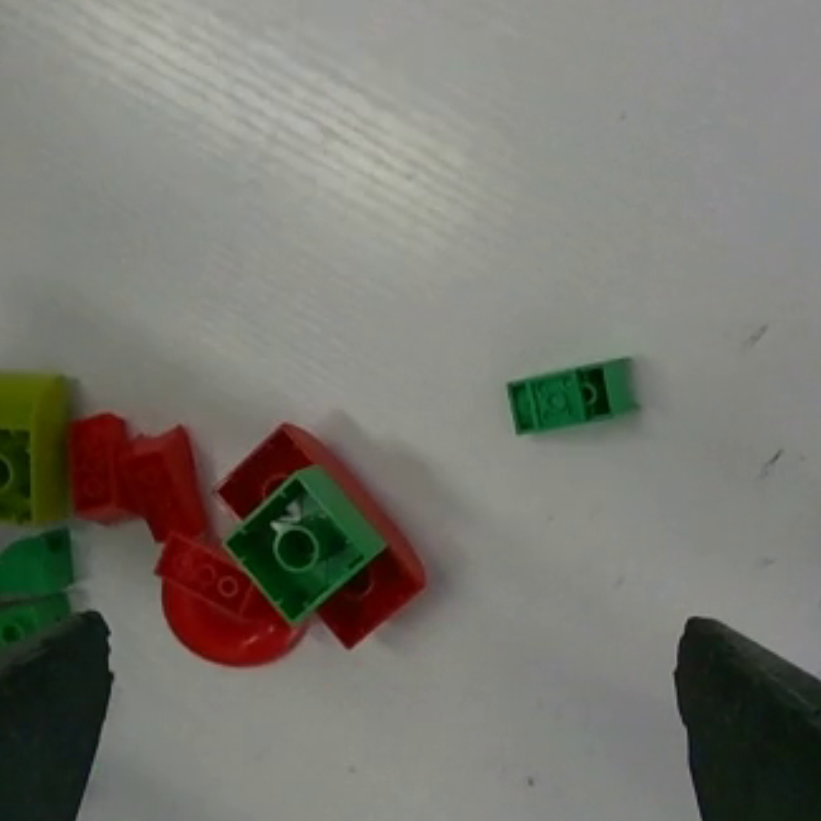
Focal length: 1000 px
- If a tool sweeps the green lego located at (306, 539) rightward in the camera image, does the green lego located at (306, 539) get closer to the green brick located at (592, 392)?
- Yes
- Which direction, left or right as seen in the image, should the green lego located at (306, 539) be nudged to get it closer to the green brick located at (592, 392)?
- Right
